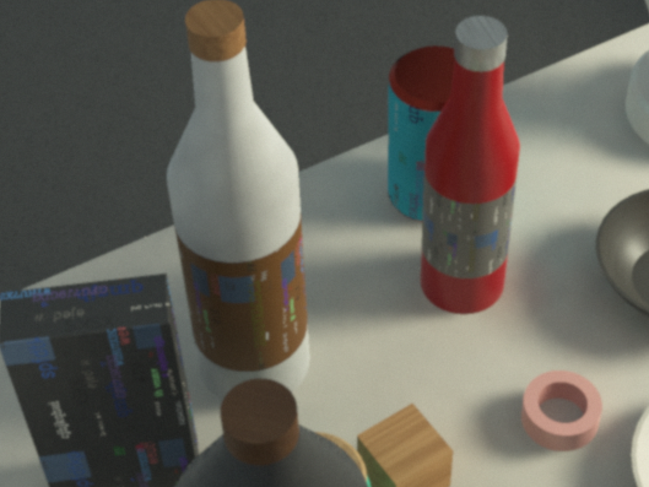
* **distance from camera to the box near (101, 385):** 753 mm
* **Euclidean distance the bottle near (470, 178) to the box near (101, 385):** 260 mm
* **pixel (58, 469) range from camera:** 812 mm
